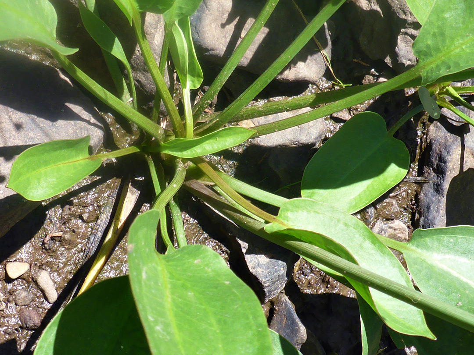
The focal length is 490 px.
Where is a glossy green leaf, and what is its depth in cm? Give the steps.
Location: (361, 255)
Edges: (296, 198), (431, 333)
Size in the image = √((431 − 296)² + (333 − 198)²) = 191 px
Actual size ≈ 8.8 cm
Distance = focal length × actual size ÷ size in the image = 490 × 8.8 ÷ 191 = 22.6 cm
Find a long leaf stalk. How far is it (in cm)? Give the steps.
Location: (158, 76)
Edges: (132, 6), (181, 136)
Size in the image = √((181 − 132)² + (136 − 6)²) = 139 px
Actual size ≈ 6.5 cm
Distance = focal length × actual size ÷ size in the image = 490 × 6.5 ÷ 139 = 22.9 cm
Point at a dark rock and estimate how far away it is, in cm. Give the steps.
Location: (288, 321)
Edges: (276, 297), (300, 347)
Size in the image = √((300 − 276)² + (347 − 297)²) = 55 px
Actual size ≈ 3.3 cm
Distance = focal length × actual size ÷ size in the image = 490 × 3.3 ÷ 55 = 29.4 cm
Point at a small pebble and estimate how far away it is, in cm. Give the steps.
Location: (47, 285)
Edges: (40, 270), (54, 302)
Size in the image = √((54 − 40)² + (302 − 270)²) = 35 px
Actual size ≈ 1.8 cm
Distance = focal length × actual size ÷ size in the image = 490 × 1.8 ÷ 35 = 25.2 cm
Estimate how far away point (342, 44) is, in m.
0.320
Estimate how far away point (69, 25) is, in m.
0.258
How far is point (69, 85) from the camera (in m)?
0.252
